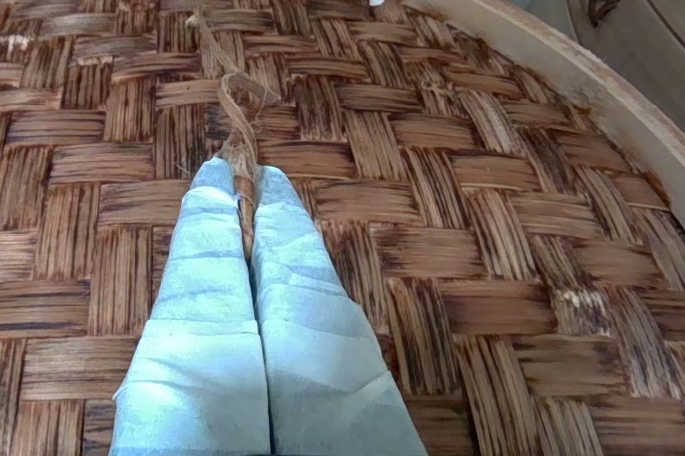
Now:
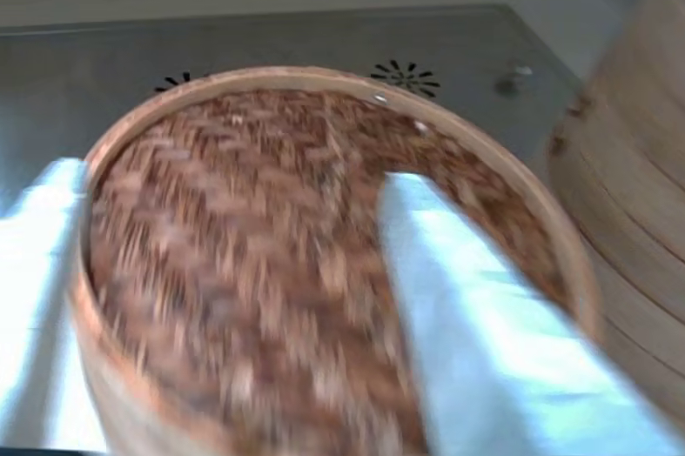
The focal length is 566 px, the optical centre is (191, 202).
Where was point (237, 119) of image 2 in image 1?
[18, 43]
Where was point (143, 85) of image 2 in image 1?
out of view
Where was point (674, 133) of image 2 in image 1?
out of view
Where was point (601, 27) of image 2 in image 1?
out of view
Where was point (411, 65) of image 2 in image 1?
out of view
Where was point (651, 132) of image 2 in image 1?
out of view
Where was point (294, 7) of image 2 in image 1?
out of view
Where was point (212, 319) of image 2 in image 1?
out of view
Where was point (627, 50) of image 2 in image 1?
out of view
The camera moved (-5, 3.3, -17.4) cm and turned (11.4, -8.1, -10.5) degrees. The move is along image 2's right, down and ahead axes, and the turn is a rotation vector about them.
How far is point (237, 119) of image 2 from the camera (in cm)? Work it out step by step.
In image 1: (18, 43)
Lens distortion: small
With the camera's turn undone = (18, 43) rotated by (-11.4, 8.1, 10.5) degrees = (127, 142)
Shift in x = 127 - 237 = -110 px
Pixels from centre = 127 - 191 = -64 px
Depth = (focal length * move right - pixels from centre * move ahead) / shift = (566 * (-5) - (-64) * (-17.4)) / (-110) = (-2830 - 1113.6) / (-110) = -3943.6 / (-110) = 35.9 cm
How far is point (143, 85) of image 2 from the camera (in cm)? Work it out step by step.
In image 1: out of view, so can't triangulate
Depth by eye ≈ 63.4 cm
